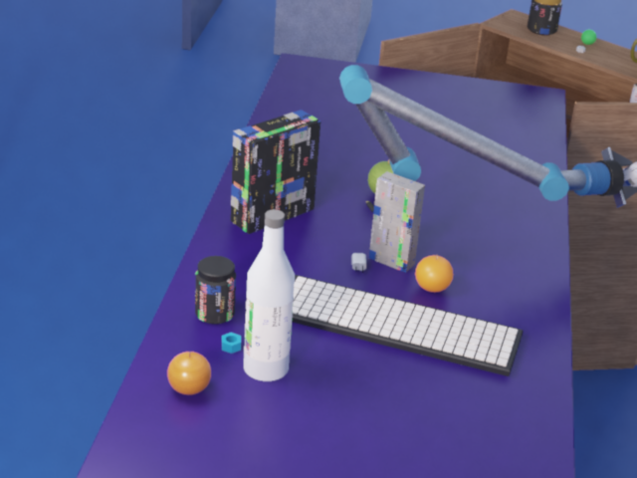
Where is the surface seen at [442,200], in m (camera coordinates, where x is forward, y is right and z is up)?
(2.565, 0.263, 0.081)

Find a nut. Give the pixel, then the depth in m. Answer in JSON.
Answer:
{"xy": [231, 343], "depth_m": 2.067}

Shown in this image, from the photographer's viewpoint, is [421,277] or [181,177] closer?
[421,277]

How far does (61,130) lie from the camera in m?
4.323

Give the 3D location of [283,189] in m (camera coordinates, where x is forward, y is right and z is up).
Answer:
(2.405, -0.070, 0.098)

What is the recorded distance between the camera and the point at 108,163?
414.4 cm

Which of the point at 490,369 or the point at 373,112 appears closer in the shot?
the point at 490,369

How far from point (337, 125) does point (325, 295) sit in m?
0.719

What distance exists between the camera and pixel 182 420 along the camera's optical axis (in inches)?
75.43

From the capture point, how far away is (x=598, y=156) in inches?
116.89

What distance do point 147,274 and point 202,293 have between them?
4.990ft

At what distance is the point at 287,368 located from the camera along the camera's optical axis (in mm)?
2032

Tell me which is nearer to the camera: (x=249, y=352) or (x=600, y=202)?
(x=249, y=352)

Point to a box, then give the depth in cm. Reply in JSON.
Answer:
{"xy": [396, 221], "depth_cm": 227.8}

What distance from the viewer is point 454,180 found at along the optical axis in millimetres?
2642

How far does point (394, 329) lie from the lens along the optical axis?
2134mm

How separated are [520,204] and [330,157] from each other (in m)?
0.433

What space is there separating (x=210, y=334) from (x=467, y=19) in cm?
368.8

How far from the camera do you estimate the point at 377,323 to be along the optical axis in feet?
7.039
